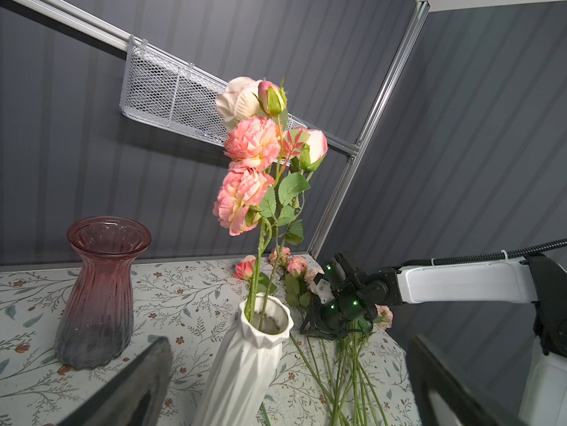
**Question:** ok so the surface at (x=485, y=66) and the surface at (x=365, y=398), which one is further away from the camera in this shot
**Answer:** surface at (x=485, y=66)

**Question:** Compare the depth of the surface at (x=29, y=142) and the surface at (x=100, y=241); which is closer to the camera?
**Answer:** surface at (x=100, y=241)

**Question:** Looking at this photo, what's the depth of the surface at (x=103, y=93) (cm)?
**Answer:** 47.0

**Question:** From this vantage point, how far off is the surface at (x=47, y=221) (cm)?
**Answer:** 51.7

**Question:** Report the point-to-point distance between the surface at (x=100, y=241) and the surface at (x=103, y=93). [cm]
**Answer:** 28.2

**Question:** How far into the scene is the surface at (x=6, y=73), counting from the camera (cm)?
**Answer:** 39.6

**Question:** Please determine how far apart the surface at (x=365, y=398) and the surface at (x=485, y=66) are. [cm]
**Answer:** 87.9

